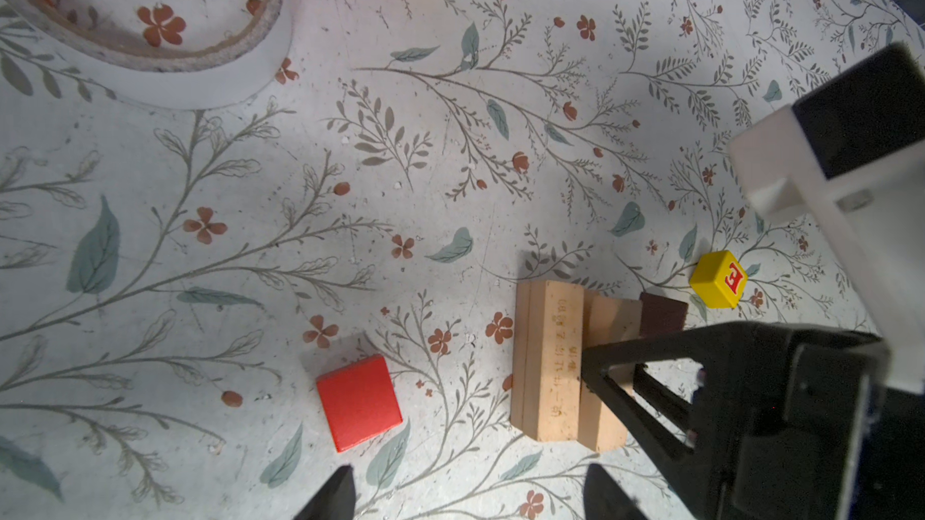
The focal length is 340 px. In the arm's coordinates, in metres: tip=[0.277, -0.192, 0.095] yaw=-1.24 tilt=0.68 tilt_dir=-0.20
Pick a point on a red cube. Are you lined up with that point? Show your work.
Red cube: pixel (359, 402)
Where the gripper would land if lowered vertically: (401, 417)
Error right in the picture ≈ -0.022 m
Error up in the picture ≈ 0.011 m
Picture right, in the arm's axes = (cos(yaw), sin(yaw)) = (cos(-1.24), sin(-1.24)) = (0.325, -0.946)
Picture up, in the arm's axes = (-sin(yaw), cos(yaw)) = (0.946, 0.325)
Move = error right × picture right + error up × picture up = -0.022 × (0.325, -0.946) + 0.011 × (0.946, 0.325) = (0.003, 0.024) m
New position = tip + move = (0.277, -0.192) + (0.003, 0.024) = (0.280, -0.168) m
Distance to move = √(0.003² + 0.024²) = 0.024 m
Lined up (within 0.02 m)? 0.024 ≥ 0.02, so no
